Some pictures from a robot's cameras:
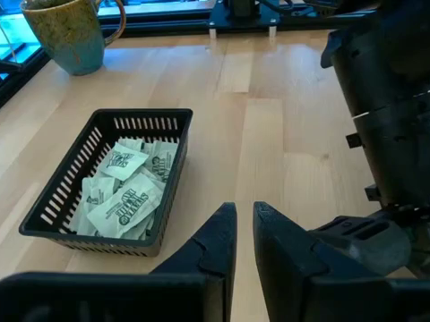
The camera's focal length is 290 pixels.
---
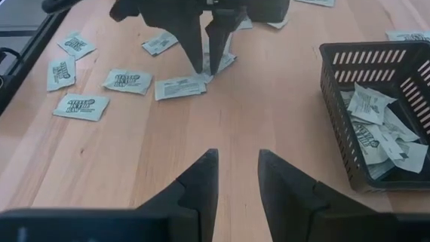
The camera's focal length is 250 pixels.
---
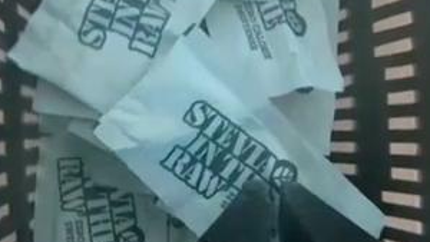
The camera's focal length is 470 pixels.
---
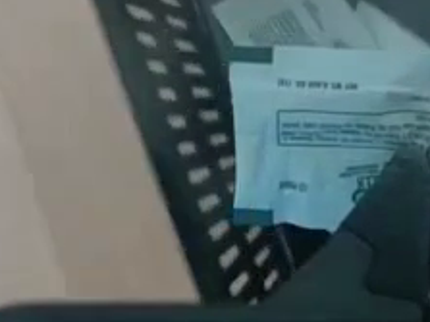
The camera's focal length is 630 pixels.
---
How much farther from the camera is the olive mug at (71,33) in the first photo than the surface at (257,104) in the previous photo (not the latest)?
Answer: 32.3cm.
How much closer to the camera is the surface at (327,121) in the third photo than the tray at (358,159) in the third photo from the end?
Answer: 5.6cm.
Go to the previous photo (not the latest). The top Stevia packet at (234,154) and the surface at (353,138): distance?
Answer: About 5.0cm.
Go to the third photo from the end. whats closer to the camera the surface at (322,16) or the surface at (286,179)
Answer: The surface at (286,179).
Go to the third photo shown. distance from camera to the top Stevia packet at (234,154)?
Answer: About 10.9cm.
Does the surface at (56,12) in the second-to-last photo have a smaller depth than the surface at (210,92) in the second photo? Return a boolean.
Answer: True
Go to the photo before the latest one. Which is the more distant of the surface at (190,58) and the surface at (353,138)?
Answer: The surface at (353,138).
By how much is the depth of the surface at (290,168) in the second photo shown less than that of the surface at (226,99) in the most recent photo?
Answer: 10.6cm.
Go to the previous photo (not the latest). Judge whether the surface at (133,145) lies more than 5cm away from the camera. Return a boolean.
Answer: True
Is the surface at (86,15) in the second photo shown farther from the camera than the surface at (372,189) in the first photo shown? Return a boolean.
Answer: True
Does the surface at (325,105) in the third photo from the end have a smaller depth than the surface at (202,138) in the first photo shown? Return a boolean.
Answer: True
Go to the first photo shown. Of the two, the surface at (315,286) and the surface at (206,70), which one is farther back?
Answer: The surface at (206,70).
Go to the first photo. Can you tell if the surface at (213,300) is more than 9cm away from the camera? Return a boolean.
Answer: False
